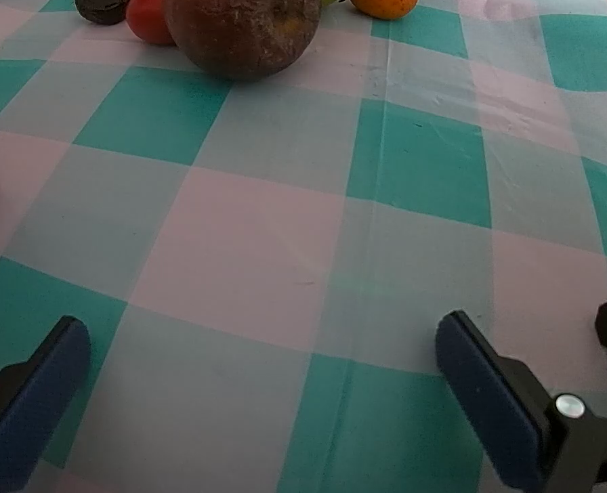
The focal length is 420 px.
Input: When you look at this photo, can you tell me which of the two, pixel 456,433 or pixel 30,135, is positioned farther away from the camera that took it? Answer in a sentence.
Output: I'd go with pixel 30,135.
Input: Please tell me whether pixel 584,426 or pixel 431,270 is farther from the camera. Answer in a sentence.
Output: My answer is pixel 431,270.
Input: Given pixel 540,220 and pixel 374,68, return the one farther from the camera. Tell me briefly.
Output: Pixel 374,68, by depth.
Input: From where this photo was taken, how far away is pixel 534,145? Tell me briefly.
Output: Depth: 6.6 inches.
